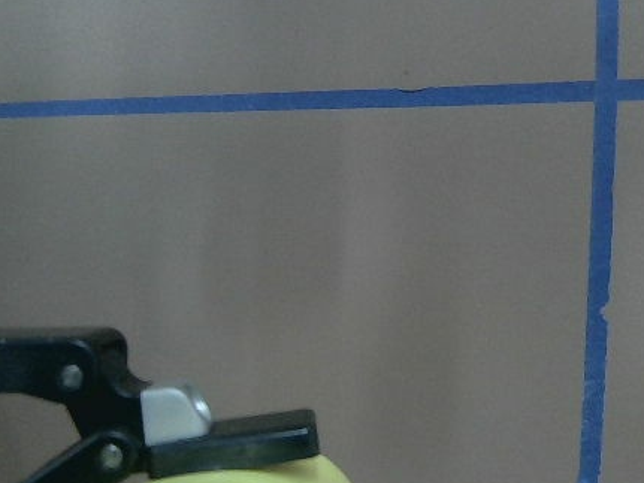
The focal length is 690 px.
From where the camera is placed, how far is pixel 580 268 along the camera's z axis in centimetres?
32.1

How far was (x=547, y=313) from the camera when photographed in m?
0.327

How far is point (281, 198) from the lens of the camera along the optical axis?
0.383m

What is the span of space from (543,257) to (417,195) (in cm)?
7.0

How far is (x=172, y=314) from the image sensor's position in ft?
1.346

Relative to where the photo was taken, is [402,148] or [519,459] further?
[402,148]

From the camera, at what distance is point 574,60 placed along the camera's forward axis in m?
0.323

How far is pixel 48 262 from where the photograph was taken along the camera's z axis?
44.7 cm

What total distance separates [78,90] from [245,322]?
0.185m

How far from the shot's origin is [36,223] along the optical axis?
0.451 meters

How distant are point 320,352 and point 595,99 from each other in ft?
0.621

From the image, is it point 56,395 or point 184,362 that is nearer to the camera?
point 56,395

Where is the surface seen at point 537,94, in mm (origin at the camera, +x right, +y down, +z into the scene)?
(105, -71, 330)

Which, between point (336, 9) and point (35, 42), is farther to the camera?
point (35, 42)

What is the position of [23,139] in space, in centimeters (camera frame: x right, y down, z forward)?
(-19.4, -6.6, 45.7)

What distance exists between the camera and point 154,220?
0.416 m

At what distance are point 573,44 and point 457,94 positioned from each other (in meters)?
0.059

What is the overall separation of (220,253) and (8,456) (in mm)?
205

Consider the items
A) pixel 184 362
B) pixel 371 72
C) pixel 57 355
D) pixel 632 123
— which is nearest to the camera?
pixel 57 355

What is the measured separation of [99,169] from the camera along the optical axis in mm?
432

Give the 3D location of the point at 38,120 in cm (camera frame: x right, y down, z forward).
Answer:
(-18.3, -7.8, 45.2)

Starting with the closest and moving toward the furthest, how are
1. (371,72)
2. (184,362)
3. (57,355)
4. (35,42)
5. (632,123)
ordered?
(57,355) → (632,123) → (371,72) → (184,362) → (35,42)

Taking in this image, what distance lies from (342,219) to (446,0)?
125 mm
